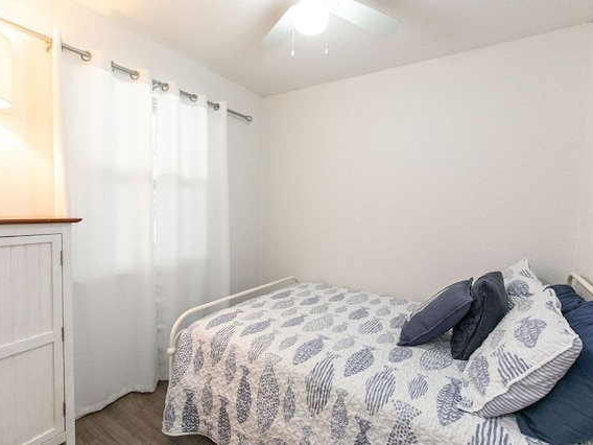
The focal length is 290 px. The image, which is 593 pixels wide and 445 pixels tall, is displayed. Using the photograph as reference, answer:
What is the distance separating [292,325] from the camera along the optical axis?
1724mm

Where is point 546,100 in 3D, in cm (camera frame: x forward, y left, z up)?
(193, -159, 78)

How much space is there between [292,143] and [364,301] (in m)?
1.64

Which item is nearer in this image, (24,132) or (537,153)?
(24,132)

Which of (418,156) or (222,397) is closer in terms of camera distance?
(222,397)

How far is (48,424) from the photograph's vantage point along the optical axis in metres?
1.25

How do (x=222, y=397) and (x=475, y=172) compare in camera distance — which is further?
(x=475, y=172)

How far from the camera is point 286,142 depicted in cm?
297

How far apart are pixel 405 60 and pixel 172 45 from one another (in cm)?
175

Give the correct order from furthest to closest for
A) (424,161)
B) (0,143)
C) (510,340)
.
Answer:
1. (424,161)
2. (0,143)
3. (510,340)

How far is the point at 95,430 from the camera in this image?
1.65 m

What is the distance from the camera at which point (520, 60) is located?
1.99 m

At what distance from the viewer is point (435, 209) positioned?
229 centimetres

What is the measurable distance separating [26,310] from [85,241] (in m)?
0.62

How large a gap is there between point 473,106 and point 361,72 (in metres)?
0.91

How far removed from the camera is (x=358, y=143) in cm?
259

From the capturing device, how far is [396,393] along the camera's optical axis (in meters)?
1.15

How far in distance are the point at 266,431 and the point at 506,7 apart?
2.54 meters

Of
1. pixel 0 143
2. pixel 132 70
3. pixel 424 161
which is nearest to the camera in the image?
pixel 0 143

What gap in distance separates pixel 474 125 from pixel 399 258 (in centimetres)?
111

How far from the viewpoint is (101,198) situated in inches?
70.2

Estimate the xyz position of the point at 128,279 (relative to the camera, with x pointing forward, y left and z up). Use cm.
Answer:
(193, 112, -38)

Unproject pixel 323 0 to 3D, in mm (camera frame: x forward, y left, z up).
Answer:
(1399, -124, 1051)
